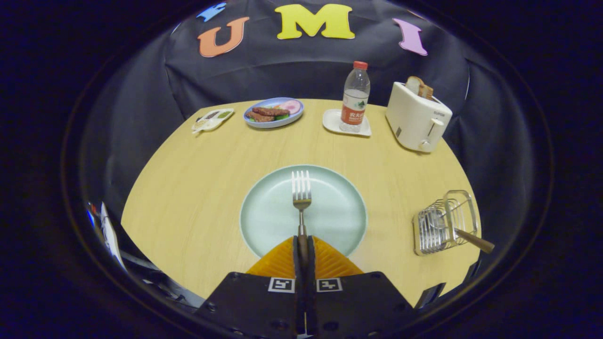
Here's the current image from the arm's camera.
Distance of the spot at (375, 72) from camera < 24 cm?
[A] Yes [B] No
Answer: B
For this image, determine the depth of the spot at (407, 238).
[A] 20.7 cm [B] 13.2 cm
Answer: A
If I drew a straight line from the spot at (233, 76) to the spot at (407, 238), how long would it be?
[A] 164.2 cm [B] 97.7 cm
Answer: B
